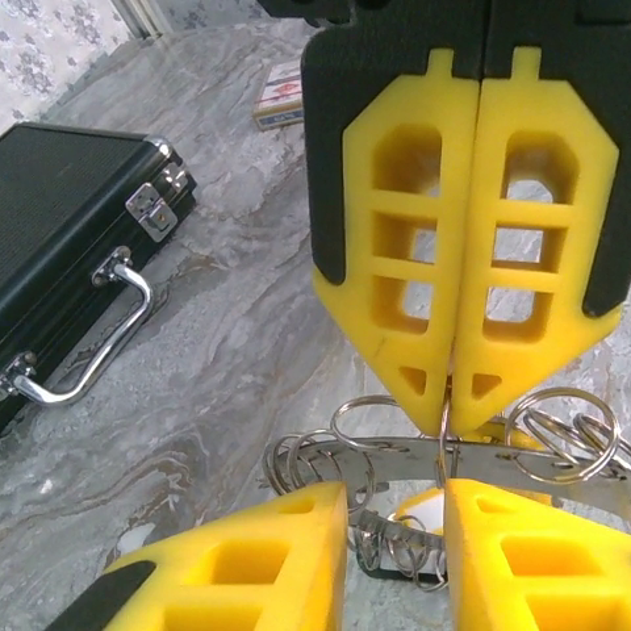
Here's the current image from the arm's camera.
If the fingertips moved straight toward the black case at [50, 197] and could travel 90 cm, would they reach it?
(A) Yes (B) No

(A) Yes

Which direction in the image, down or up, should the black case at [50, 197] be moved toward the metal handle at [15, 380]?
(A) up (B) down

(B) down

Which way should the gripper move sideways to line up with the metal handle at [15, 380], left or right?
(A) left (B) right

(A) left

